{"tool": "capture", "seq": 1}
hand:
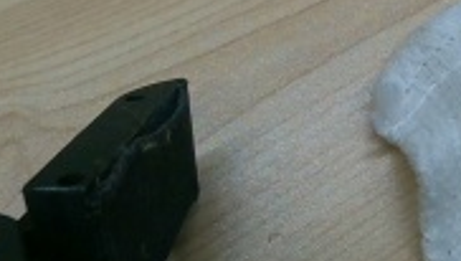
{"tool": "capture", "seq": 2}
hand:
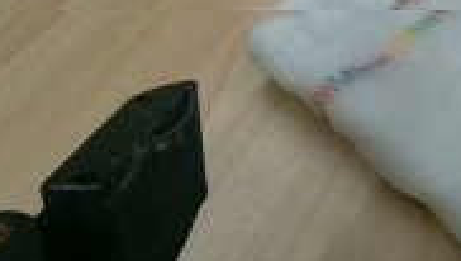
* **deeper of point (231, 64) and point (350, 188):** point (231, 64)
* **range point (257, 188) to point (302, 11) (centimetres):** 5.6
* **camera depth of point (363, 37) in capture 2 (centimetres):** 15.6
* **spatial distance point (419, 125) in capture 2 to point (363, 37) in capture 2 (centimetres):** 3.2
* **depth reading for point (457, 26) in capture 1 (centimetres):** 10.3
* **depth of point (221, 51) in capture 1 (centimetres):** 12.2
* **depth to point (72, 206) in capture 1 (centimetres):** 6.7
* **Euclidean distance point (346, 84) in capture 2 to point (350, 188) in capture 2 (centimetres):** 2.9
